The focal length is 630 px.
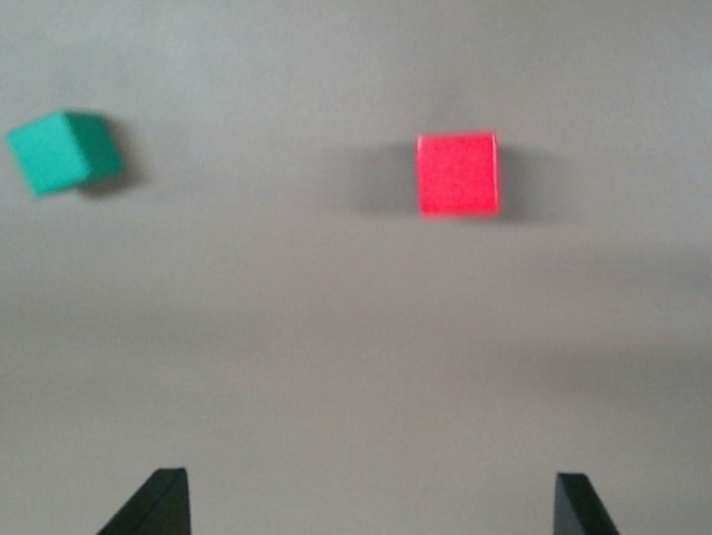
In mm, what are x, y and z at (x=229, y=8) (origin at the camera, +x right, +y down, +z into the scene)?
(-94, -194, 476)

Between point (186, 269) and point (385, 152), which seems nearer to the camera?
point (385, 152)

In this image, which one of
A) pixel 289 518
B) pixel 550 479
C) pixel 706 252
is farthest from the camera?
pixel 289 518

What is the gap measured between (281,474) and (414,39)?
0.377 metres

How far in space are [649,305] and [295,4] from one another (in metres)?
0.356

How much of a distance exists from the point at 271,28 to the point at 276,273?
188 millimetres

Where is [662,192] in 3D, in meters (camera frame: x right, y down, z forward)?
(0.232, -0.057, 0.450)

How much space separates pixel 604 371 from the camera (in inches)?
19.10

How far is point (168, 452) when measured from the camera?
56.4 centimetres

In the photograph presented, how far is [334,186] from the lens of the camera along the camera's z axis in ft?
1.606

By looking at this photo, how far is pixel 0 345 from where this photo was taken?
56.6 centimetres

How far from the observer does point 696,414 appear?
0.481m

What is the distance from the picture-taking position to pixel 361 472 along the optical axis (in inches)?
21.19

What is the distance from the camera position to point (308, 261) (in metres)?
0.505

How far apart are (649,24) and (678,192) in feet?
0.410

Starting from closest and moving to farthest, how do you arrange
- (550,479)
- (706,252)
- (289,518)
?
(706,252), (550,479), (289,518)

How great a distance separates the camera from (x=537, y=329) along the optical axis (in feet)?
1.598

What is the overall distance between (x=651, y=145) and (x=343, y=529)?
1.347ft

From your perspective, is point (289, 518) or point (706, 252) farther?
point (289, 518)

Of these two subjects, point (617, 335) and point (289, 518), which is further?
point (289, 518)

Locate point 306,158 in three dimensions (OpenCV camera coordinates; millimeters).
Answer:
(-37, -84, 489)

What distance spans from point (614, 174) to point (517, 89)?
98 millimetres

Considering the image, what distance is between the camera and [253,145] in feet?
1.619
